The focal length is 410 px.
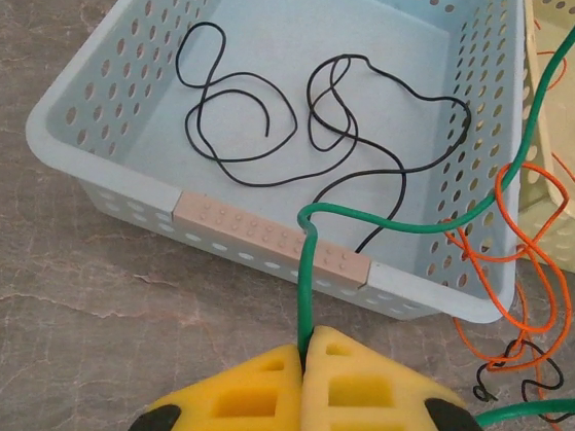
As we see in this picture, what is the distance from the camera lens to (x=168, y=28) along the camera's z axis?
0.236 metres

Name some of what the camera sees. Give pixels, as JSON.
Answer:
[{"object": "blue basket", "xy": [99, 154]}, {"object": "green cable", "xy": [306, 267]}, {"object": "orange cable", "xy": [519, 256]}]

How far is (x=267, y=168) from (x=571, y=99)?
292mm

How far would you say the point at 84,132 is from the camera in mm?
190

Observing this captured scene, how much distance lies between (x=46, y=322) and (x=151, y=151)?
0.108 metres

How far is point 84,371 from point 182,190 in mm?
113

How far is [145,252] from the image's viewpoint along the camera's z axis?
22.8 cm

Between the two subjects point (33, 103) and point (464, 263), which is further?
point (33, 103)

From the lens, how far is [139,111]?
238 millimetres

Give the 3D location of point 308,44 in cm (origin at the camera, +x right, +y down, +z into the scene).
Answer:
(1.6, -13.3, 31.0)

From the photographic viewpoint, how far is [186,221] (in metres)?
0.155

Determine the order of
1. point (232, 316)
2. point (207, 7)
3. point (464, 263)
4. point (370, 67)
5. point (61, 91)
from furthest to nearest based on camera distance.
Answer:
point (370, 67) → point (207, 7) → point (232, 316) → point (464, 263) → point (61, 91)

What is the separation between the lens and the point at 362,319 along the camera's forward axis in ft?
0.784

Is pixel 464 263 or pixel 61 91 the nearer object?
pixel 61 91

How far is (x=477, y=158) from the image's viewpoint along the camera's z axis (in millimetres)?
232

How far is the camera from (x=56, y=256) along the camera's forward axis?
21.8 cm

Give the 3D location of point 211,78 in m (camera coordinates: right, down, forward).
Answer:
(-0.052, -0.095, 0.278)

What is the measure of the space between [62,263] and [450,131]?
258 mm
